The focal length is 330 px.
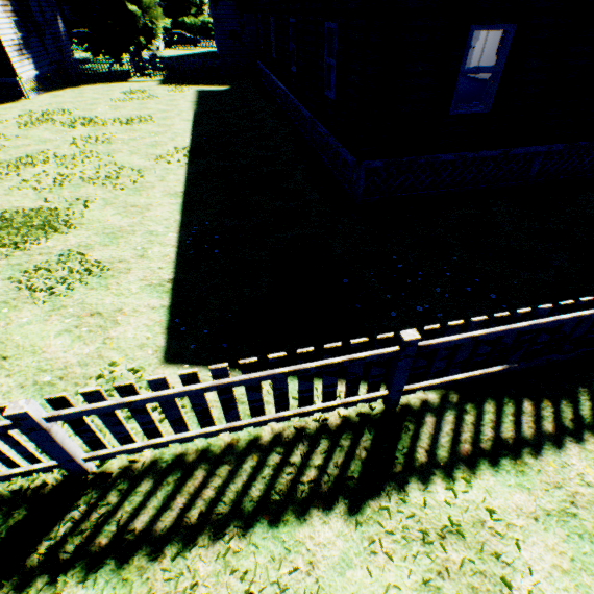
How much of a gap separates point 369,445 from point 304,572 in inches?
52.8

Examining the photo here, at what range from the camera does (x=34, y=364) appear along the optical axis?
4856mm

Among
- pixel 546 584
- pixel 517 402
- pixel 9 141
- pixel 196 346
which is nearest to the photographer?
pixel 546 584

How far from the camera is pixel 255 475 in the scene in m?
3.64

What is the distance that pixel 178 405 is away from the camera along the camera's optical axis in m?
3.38

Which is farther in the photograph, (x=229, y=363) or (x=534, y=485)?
(x=229, y=363)

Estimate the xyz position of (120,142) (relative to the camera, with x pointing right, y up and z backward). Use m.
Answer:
(-6.53, 5.74, -12.42)

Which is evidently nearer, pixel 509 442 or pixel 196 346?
pixel 509 442

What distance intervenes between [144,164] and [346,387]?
1041 centimetres

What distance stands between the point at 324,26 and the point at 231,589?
11.1 meters

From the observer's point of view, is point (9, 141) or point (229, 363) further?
point (9, 141)

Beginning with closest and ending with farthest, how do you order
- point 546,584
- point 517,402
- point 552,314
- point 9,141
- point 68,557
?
1. point 546,584
2. point 68,557
3. point 552,314
4. point 517,402
5. point 9,141

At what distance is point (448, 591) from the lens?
2886 millimetres

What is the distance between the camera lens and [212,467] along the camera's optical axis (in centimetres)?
372

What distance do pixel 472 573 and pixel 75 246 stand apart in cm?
830

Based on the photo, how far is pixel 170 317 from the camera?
5495mm

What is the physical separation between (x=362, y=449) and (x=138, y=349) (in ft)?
11.3

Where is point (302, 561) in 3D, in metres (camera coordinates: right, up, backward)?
(0.06, -2.39, -3.08)

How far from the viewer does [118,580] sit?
3.03 meters

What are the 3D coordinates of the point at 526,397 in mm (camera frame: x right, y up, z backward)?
(2951, -1290, -4221)

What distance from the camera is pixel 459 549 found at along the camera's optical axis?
10.2 ft

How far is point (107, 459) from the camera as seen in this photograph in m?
3.74

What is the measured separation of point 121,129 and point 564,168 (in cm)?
1639
